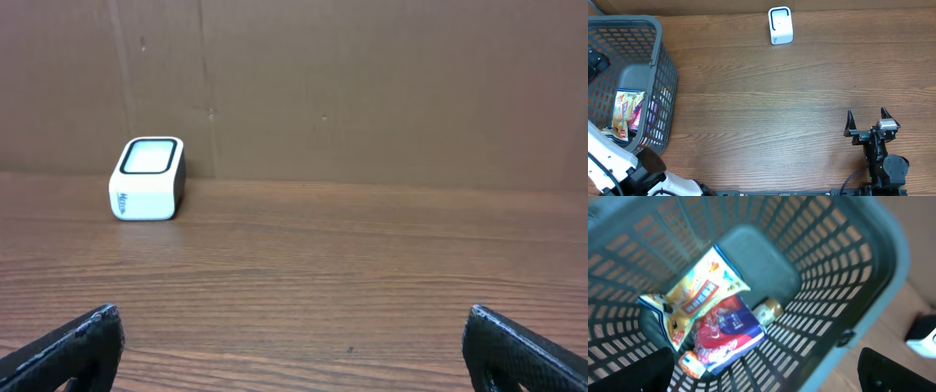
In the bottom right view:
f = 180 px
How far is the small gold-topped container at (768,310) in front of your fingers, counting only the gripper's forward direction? about 27.2 cm
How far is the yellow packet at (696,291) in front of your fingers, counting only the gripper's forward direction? about 27.1 cm
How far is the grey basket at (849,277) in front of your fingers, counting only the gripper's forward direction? about 20.4 cm
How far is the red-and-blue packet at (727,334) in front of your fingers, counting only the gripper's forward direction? about 17.5 cm
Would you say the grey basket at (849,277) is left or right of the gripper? right
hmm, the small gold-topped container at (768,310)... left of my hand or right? right
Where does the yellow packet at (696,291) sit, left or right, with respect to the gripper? left
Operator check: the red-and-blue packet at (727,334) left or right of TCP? left
